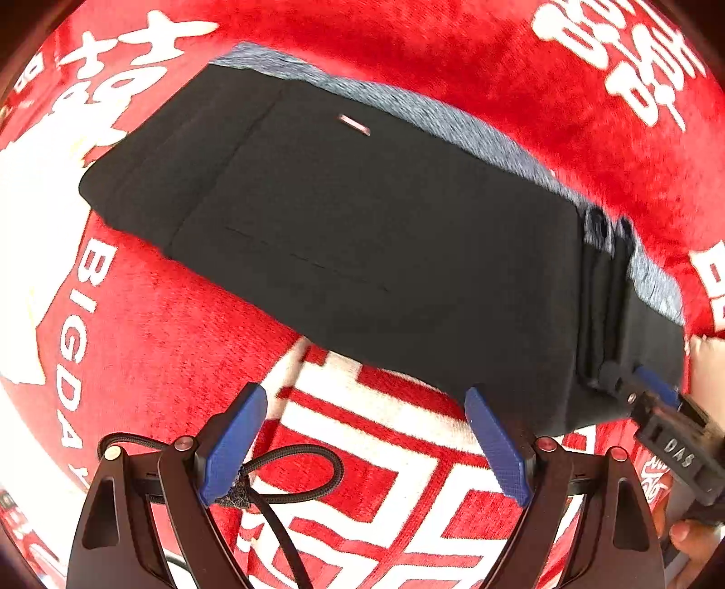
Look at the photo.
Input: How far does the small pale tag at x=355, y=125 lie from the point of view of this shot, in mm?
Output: ~208 mm
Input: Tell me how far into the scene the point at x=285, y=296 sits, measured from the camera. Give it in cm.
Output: ~17.9 cm
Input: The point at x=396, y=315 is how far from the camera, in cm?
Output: ~18.4 cm
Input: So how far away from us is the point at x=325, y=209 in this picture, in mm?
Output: ~191 mm
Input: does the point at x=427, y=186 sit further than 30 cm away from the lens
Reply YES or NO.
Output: NO
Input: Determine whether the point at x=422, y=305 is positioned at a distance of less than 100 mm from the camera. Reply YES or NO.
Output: NO
